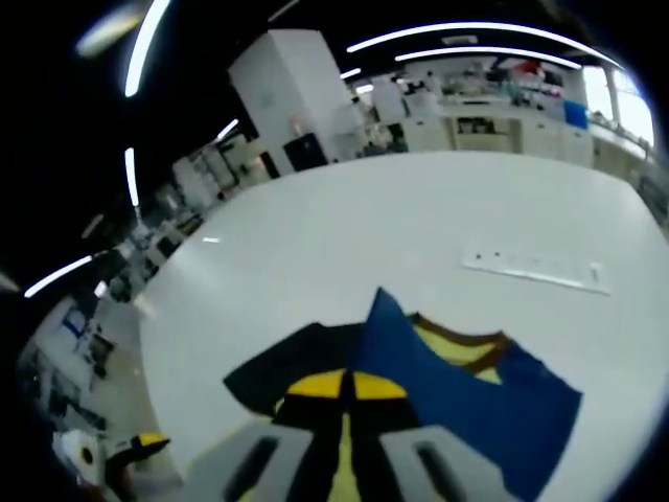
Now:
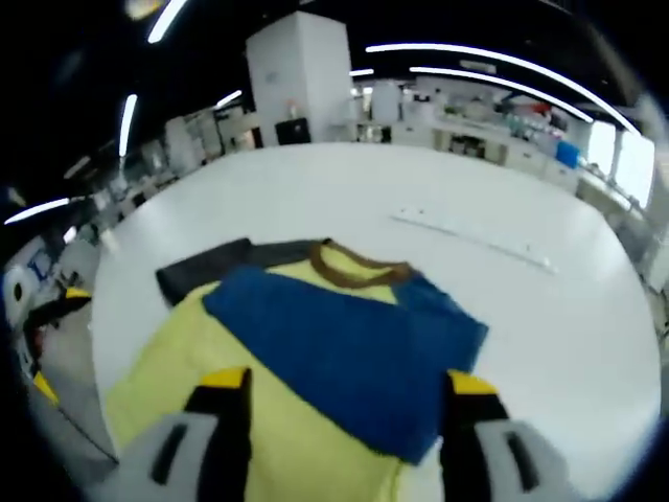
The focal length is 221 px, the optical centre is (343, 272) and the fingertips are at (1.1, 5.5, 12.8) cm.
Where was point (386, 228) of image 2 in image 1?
[456, 280]
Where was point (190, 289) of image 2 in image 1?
[275, 397]
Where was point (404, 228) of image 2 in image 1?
[475, 278]
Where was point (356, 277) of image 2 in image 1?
[464, 362]
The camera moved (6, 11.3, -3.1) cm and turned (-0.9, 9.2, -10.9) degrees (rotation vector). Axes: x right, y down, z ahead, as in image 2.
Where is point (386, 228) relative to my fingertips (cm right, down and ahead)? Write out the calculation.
Same point in image 1: (456, 280)
Lens distortion: too large to triangulate
Estimated depth ~ 34.4 cm
Right of the camera ~ 6.9 cm
Down from the camera ~ -7.1 cm
Offset = (right, down, depth) - fingertips = (6.9, -7.1, 34.4) - (1.1, 5.5, 12.8) = (5.8, -12.6, 21.6) cm
Between the fingers? no
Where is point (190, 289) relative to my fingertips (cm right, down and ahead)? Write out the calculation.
Same point in image 1: (275, 397)
Lens distortion: too large to triangulate
Estimated depth ~ 25.8 cm
Right of the camera ~ -21.6 cm
Down from the camera ~ 2.3 cm
Offset = (right, down, depth) - fingertips = (-21.6, 2.3, 25.8) - (1.1, 5.5, 12.8) = (-22.7, -3.2, 13.0) cm
Between the fingers? no
